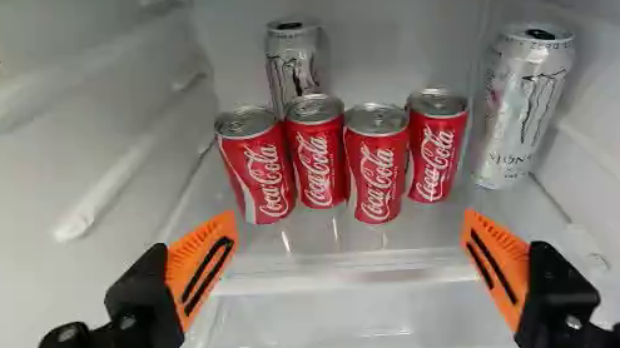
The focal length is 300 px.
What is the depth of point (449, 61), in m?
0.414
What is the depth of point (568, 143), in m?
0.275
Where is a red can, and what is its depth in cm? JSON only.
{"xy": [249, 132], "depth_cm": 23.6}
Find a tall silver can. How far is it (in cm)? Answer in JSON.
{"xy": [530, 59], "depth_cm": 23.3}
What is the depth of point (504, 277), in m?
0.134
